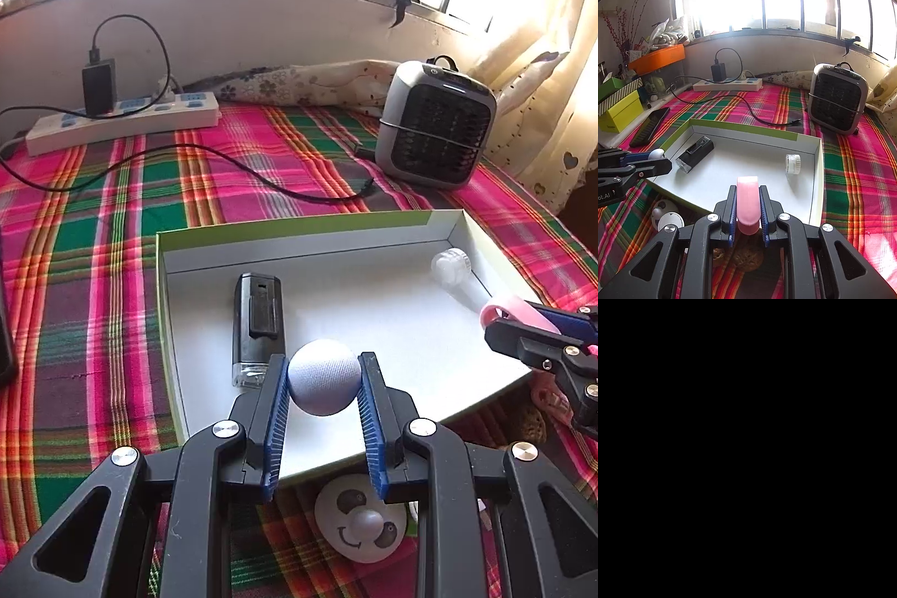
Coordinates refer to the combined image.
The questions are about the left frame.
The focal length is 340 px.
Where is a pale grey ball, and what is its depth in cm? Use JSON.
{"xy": [324, 383], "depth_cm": 10.4}
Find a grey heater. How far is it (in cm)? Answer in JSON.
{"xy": [434, 123], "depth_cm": 30.6}
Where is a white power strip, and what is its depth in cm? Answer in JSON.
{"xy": [125, 121], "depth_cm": 31.9}
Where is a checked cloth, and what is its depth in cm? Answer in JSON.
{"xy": [91, 212], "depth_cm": 23.4}
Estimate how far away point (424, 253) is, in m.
0.273
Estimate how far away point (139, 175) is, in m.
0.280
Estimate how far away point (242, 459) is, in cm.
7.2
